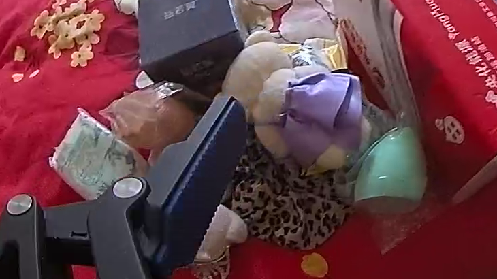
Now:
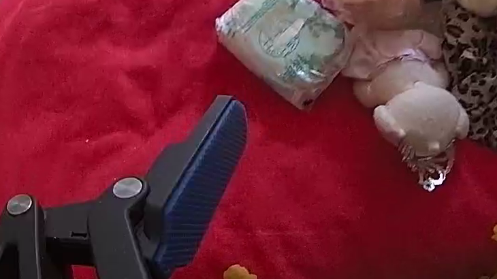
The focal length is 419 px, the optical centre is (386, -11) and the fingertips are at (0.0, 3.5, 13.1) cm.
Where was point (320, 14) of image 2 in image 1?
[114, 144]
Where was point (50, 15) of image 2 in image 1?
out of view
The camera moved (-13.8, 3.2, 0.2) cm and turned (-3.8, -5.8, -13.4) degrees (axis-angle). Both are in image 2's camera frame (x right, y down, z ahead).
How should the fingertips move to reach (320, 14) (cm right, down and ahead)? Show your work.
Match in image 1: (114, 144)
Lens distortion: too large to triangulate
Depth by eye ≈ 24.7 cm
Right of the camera = (x - centre x) * depth / focal length = (320 - 386) * 24.7 / 419 = -3.9 cm
Down from the camera = (y - centre y) * depth / focal length = (14 - (-11)) * 24.7 / 419 = 1.5 cm
Offset = (right, down, depth) - fingertips = (-3.9, 1.5, 24.7) - (0.0, 3.5, 13.1) = (-3.9, -2.0, 11.6) cm
If I closed now, would that point be between the fingertips? no
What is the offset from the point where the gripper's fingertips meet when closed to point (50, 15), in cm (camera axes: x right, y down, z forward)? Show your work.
Match in image 1: out of view, so can't triangulate
Depth by eye ≈ 22.2 cm
Right of the camera ≈ -23.4 cm
Down from the camera ≈ 1.8 cm
Offset = (right, down, depth) - fingertips = (-23.4, 1.8, 22.2) - (0.0, 3.5, 13.1) = (-23.4, -1.7, 9.1) cm
If I closed now, would that point be between the fingertips? no
